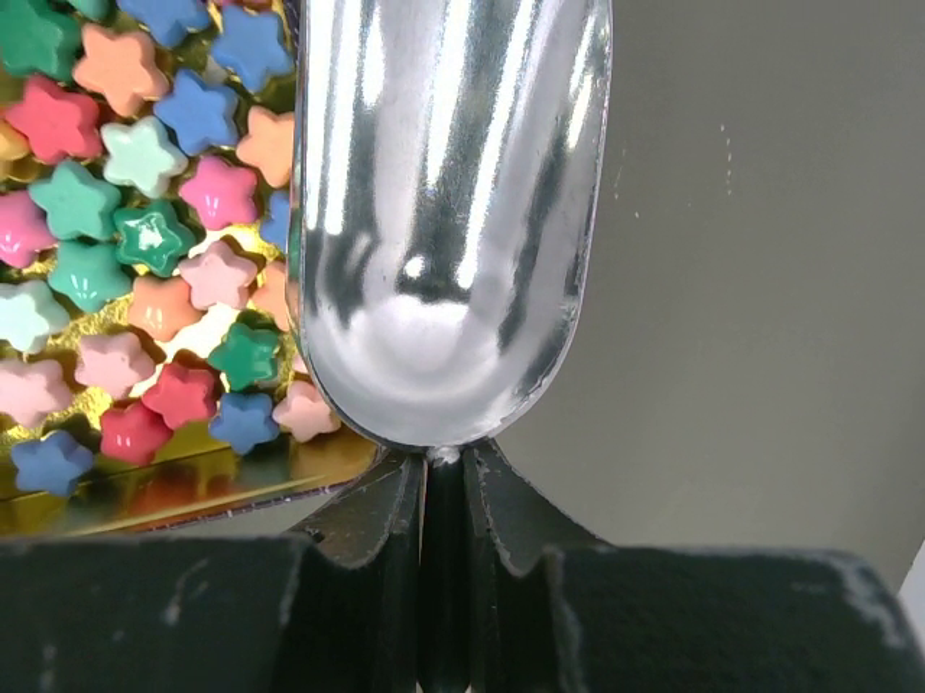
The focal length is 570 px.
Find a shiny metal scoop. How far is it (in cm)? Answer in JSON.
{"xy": [451, 116], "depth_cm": 9.9}
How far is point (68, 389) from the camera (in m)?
0.187
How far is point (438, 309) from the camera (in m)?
0.108
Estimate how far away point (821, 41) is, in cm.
22.4
